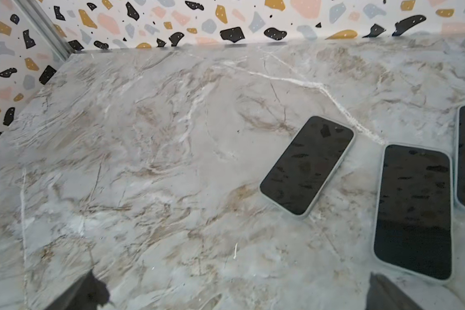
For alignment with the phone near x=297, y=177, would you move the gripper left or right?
right
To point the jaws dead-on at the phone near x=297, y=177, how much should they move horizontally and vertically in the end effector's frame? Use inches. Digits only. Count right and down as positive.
(3.6, 5.3)
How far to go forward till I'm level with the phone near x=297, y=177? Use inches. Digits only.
9.7
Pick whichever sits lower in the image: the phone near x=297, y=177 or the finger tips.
the finger tips
